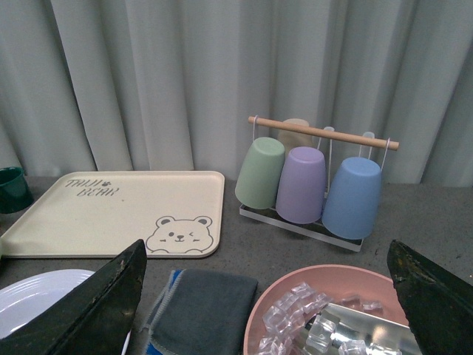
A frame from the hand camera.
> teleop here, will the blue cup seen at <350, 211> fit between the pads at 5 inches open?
yes
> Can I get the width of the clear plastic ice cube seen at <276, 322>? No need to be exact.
The width of the clear plastic ice cube seen at <276, 322> is 1 inch.
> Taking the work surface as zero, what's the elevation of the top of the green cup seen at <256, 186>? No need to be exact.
The top of the green cup seen at <256, 186> is 7 inches above the work surface.
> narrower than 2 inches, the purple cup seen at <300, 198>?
no
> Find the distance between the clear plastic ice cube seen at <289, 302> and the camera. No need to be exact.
The estimated depth of the clear plastic ice cube seen at <289, 302> from the camera is 13 inches.
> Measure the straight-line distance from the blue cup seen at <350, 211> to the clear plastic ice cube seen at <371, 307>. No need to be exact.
Measured in 3D, the distance from the blue cup seen at <350, 211> to the clear plastic ice cube seen at <371, 307> is 6 inches.
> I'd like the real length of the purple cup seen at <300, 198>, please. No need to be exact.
The longest measurement of the purple cup seen at <300, 198> is around 5 inches.
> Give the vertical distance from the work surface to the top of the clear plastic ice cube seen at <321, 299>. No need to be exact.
Measured up from the work surface, the highest point of the clear plastic ice cube seen at <321, 299> is at 3 inches.
